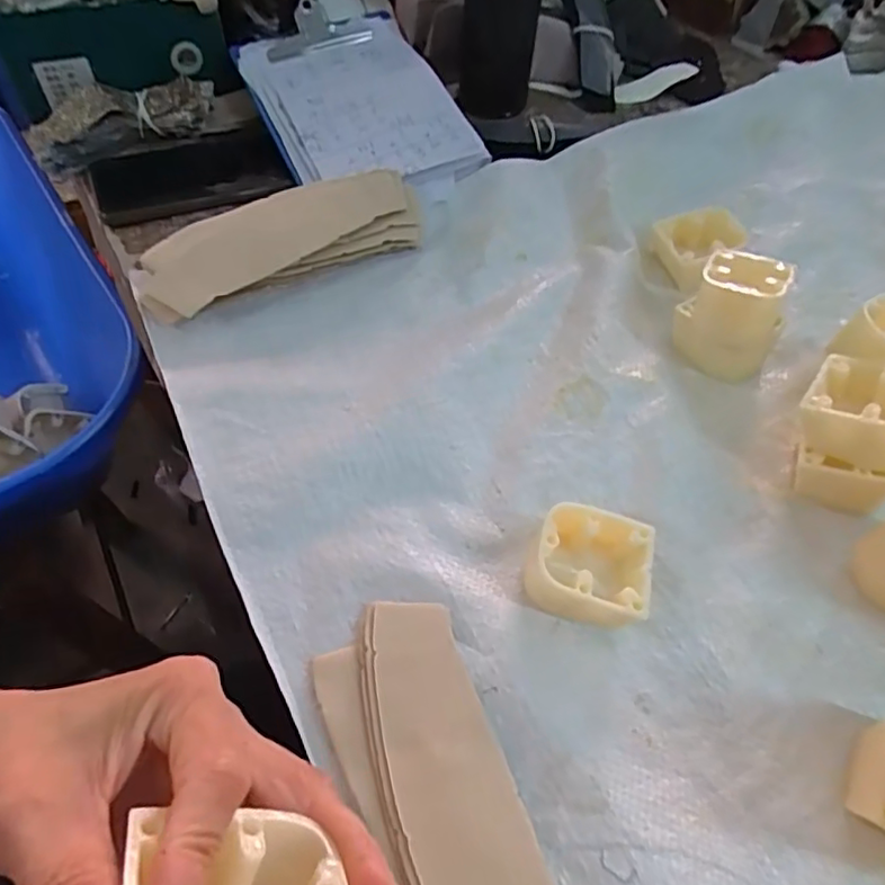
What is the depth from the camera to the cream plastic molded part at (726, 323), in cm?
40.4
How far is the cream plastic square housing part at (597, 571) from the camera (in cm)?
32.4
